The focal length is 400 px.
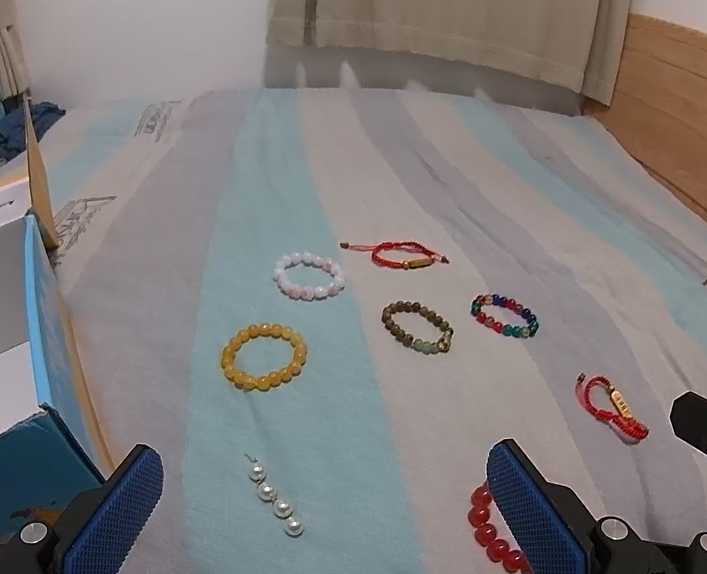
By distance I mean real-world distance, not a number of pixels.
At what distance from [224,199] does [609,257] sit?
0.58 m

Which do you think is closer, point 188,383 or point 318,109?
point 188,383

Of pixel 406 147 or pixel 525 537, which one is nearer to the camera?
pixel 525 537

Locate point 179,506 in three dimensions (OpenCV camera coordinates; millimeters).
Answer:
(-104, 130, 198)

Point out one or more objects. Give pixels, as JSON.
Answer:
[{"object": "yellow bracelet", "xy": [264, 356]}, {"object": "pearl string", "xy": [276, 501]}]

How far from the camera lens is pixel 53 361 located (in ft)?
0.52

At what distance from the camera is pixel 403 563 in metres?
0.19

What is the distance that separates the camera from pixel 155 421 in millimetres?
243

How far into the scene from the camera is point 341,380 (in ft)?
0.96

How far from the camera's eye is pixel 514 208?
0.62 m

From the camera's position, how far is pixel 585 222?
0.63 m

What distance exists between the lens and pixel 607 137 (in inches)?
45.96

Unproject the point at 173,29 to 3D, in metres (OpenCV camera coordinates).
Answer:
(-0.523, -0.816, 0.959)

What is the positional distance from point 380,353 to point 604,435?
20.7cm

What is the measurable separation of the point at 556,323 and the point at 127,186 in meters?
0.66

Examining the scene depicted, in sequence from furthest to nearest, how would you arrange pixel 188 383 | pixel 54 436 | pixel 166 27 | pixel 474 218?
pixel 166 27
pixel 474 218
pixel 188 383
pixel 54 436

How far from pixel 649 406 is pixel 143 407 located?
1.455 feet

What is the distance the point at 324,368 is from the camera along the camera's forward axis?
11.85 inches
